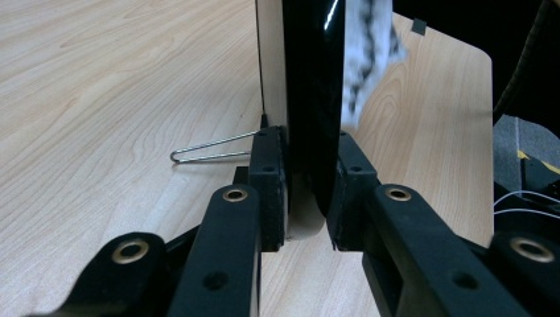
the cloth @ column 370, row 53 depth estimate: 0.16 m
distance camera to the surface at column 424, row 126: 0.30 m
the surface at column 44, row 276/the tray @ column 315, row 93 farther from lens: The surface at column 44, row 276
true distance the cloth @ column 370, row 53 to the surface at column 424, row 126: 0.18 m
